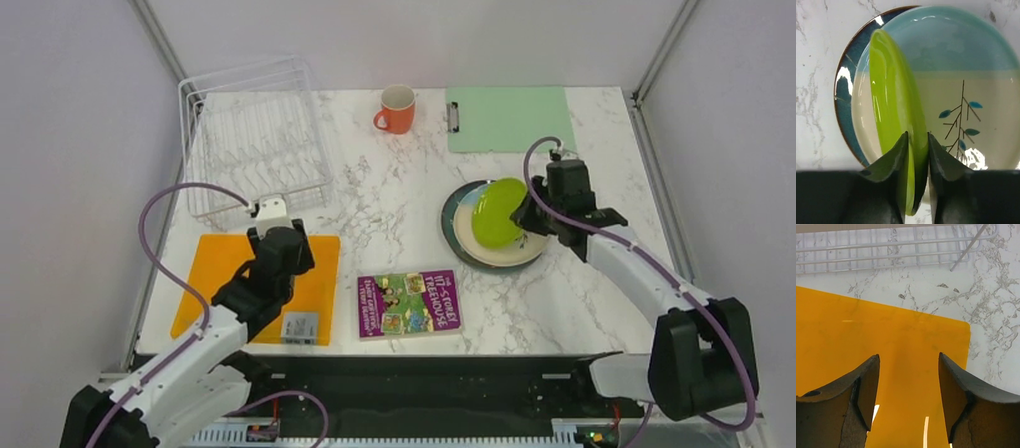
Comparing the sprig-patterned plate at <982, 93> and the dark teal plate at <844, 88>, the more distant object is the dark teal plate.
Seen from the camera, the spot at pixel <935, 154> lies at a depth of 0.10 m.
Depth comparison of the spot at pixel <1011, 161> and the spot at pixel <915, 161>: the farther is the spot at pixel <1011, 161>.
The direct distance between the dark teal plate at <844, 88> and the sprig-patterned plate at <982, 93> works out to 0.18 m.
